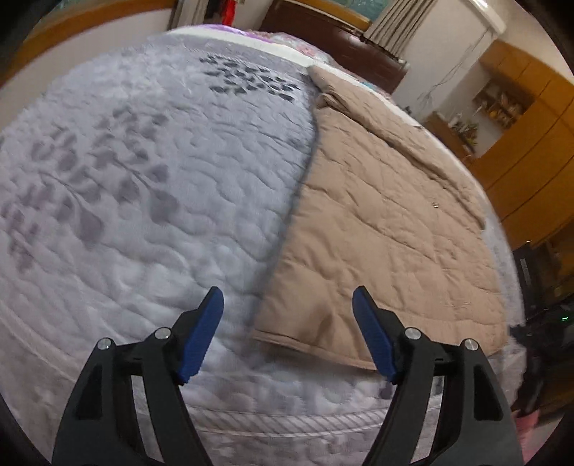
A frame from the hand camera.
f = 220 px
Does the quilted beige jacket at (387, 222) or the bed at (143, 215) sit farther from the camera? The quilted beige jacket is farther.
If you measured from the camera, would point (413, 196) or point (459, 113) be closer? Point (413, 196).
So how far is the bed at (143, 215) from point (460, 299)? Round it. About 34 cm, straight-line.
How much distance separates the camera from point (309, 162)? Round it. Roughly 22 cm.
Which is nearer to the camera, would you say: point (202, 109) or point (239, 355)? Closer: point (239, 355)
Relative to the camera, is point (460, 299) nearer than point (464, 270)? yes
